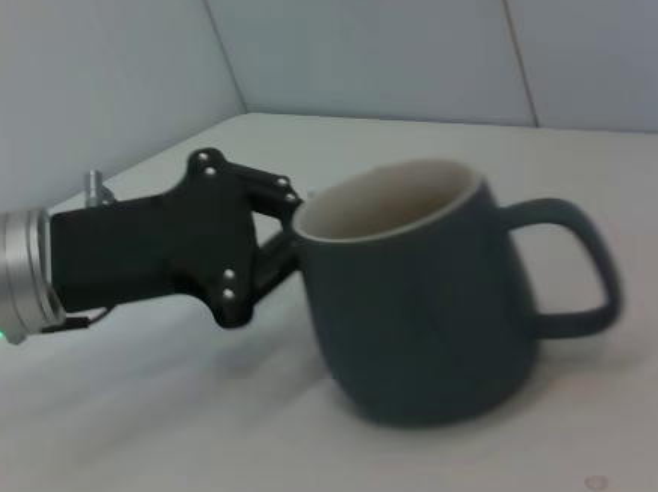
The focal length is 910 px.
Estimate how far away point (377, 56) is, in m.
0.754
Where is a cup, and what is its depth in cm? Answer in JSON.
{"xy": [429, 327], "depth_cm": 35.7}
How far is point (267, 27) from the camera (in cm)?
87.2
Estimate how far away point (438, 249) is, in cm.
35.1
